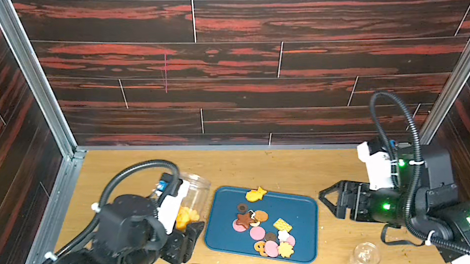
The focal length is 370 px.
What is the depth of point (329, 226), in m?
1.030
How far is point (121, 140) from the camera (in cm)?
124.3
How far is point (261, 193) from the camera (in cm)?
107.6
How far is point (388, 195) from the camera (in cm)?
58.7
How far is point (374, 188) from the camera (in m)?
0.617
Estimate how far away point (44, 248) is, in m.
1.016
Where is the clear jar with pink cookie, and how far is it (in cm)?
(366, 253), 86.0 cm
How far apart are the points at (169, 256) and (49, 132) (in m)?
0.766
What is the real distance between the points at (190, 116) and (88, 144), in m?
0.394
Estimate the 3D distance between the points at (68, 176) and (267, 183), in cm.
64.5
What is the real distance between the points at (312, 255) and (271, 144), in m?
0.438
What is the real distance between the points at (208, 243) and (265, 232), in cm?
16.0
